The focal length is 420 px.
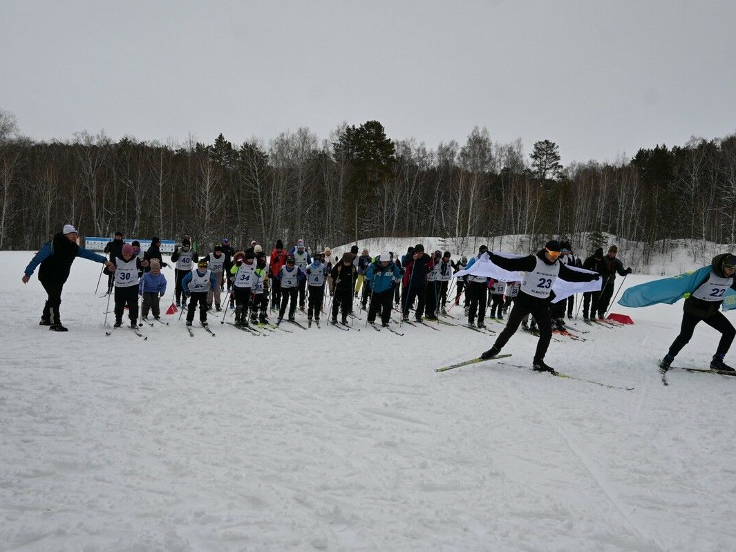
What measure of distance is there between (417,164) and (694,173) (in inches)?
1146

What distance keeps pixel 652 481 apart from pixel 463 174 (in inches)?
1448

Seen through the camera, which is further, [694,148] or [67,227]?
[694,148]

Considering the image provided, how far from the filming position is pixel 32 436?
361cm

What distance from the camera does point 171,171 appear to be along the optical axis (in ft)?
137

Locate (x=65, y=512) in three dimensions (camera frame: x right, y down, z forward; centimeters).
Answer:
(-187, 147, 264)

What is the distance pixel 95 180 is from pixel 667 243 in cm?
5463

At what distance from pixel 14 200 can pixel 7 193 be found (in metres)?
4.93

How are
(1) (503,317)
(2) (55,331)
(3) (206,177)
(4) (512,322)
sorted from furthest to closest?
(3) (206,177) > (1) (503,317) > (2) (55,331) > (4) (512,322)

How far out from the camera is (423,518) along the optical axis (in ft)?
9.13

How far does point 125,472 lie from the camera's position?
10.4 ft

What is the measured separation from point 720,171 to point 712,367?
142ft

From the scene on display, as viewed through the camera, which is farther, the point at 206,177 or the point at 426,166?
the point at 426,166

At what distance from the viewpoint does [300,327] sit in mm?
10183

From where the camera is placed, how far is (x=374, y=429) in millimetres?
4145

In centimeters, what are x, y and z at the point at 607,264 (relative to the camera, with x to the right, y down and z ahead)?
(722, -34, 1236)

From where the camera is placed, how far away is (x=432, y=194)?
50.5 m

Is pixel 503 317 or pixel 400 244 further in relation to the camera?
pixel 400 244

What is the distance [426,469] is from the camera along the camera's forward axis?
3.42 metres

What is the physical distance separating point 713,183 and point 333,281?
44.6 m

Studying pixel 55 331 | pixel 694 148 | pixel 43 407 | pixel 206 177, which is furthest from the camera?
pixel 694 148

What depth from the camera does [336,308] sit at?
35.4 feet

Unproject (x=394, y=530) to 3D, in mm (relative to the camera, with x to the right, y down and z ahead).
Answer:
(174, 1617, 2651)
